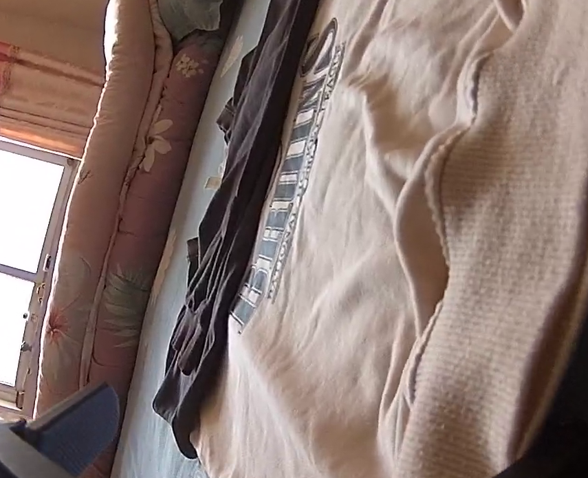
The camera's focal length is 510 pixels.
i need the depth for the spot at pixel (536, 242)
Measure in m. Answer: The depth is 0.09 m.
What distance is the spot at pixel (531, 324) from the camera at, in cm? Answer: About 9 cm.
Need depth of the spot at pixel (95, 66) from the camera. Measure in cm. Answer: I'd say 248 cm.
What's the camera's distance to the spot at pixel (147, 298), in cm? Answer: The depth is 104 cm.
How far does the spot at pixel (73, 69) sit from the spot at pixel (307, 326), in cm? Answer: I get 259 cm.
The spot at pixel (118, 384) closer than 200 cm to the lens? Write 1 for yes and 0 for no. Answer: 1
